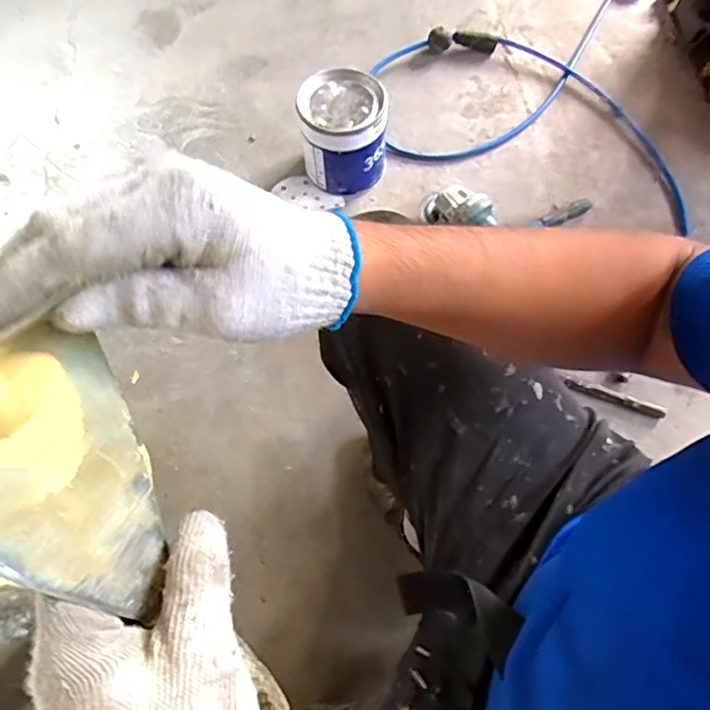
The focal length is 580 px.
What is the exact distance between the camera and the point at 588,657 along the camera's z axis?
0.309m

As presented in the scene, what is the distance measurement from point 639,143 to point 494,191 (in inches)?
11.92

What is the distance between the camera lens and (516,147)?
1120 millimetres

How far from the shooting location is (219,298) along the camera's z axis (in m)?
0.224

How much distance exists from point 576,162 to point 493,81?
26.1 centimetres

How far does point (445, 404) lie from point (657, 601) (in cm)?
23.0

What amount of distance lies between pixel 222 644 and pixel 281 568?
630 millimetres

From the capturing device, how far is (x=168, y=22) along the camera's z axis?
130.5 centimetres

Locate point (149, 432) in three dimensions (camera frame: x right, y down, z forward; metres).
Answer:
(-0.308, 0.116, 0.869)

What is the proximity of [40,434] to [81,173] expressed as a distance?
1.059 metres

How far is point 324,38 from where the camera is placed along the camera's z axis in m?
1.299

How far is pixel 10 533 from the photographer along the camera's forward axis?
0.692 ft

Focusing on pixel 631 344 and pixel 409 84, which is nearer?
pixel 631 344

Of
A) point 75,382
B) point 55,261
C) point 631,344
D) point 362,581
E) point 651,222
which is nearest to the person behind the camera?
point 55,261

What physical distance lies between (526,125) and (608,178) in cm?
19.8

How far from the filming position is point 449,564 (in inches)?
17.91

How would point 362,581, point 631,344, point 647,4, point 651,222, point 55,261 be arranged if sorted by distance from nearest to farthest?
point 55,261 → point 631,344 → point 362,581 → point 651,222 → point 647,4

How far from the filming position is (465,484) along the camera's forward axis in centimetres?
47.3

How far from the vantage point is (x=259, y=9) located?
130.2cm

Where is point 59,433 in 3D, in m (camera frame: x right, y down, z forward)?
(-0.120, 0.032, 0.235)

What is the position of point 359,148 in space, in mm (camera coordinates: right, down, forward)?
(7, -351, 984)

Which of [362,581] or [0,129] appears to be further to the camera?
[0,129]

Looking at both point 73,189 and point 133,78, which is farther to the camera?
point 133,78
